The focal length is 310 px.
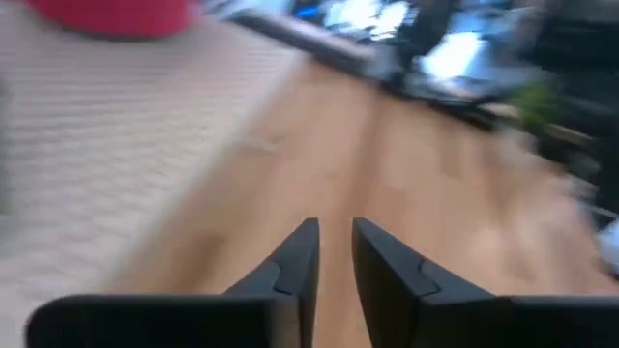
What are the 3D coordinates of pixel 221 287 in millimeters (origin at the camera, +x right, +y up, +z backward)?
(-78, -96, -271)

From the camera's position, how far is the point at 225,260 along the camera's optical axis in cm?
28.9

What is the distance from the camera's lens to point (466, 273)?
14.09 inches

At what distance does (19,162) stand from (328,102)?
437 millimetres

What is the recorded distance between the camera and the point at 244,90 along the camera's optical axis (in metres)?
0.248

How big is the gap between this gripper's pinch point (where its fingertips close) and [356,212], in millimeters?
271

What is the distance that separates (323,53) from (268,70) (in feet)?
1.362

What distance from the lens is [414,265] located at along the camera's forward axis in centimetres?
7.0

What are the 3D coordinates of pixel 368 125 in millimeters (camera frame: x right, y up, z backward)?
(94, 87, -523)

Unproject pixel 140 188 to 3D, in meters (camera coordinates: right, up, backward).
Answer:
(-0.088, -0.006, -0.160)

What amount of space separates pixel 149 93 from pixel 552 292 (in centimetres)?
47.4

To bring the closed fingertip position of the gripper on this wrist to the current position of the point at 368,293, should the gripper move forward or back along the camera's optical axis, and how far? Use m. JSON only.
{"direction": "back", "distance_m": 0.025}

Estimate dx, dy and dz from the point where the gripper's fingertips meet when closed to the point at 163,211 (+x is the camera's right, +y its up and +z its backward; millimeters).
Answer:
(-83, 2, -45)

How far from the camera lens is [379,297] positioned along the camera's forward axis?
7.7 centimetres

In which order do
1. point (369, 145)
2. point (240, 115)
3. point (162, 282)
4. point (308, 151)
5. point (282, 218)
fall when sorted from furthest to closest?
1. point (369, 145)
2. point (308, 151)
3. point (282, 218)
4. point (162, 282)
5. point (240, 115)

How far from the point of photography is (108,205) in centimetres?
14.9

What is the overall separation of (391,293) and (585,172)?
30.5 centimetres

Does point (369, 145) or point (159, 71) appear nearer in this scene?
point (159, 71)

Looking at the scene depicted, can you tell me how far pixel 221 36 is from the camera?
0.985 ft

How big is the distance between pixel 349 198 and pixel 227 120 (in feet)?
0.697

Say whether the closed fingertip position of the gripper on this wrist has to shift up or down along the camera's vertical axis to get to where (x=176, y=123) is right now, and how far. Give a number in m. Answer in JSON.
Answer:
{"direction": "up", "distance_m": 0.054}

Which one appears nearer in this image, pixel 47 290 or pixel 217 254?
pixel 47 290

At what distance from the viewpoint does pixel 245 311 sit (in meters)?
0.034

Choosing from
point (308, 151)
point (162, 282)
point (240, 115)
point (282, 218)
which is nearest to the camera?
point (240, 115)

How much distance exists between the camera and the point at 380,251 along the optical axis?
0.077m

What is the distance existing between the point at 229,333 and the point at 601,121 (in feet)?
1.074

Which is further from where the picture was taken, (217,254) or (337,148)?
(337,148)
